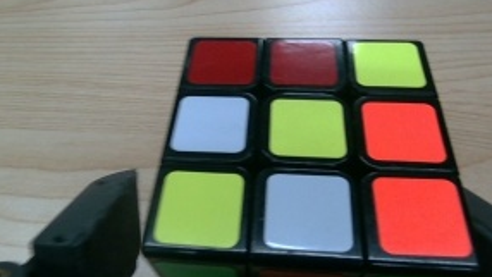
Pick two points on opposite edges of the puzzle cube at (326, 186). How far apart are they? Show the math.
Actual size ≈ 4.8 cm
Edges: (155, 183), (457, 189)
Apparent size = sqrt((457 - 155)^2 + (189 - 183)^2) = 302 px
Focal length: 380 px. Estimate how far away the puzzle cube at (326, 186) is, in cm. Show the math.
Depth = focal length * actual size / apparent size = 380 * 4.8 / 302 = 6.0 cm
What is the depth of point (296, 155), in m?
0.063
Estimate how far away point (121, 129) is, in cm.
15.1
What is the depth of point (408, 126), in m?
0.066
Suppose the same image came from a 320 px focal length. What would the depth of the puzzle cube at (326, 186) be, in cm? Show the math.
Depth = focal length * actual size / apparent size = 320 * 4.8 / 302 = 5.1 cm
